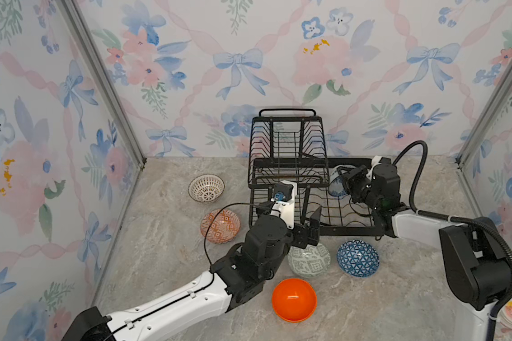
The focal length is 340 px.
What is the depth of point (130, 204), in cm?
116.2
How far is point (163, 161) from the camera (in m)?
1.227
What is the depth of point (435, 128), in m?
1.155
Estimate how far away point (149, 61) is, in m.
0.968
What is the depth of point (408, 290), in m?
0.920
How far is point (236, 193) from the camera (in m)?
1.124
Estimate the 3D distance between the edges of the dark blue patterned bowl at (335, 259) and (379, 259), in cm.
12.0
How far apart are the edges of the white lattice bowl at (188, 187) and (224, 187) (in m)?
0.117
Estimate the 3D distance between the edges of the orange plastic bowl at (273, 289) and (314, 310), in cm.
11.2
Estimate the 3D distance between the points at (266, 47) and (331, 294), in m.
0.706
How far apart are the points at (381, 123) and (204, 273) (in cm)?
83.4
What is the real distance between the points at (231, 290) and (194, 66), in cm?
71.5
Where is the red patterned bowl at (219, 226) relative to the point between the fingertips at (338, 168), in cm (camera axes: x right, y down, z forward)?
-35.5, 17.2, 4.8
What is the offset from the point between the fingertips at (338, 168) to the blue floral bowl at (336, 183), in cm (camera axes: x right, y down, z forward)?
-0.7, 4.4, -1.0
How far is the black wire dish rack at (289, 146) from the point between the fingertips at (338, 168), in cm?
15.6
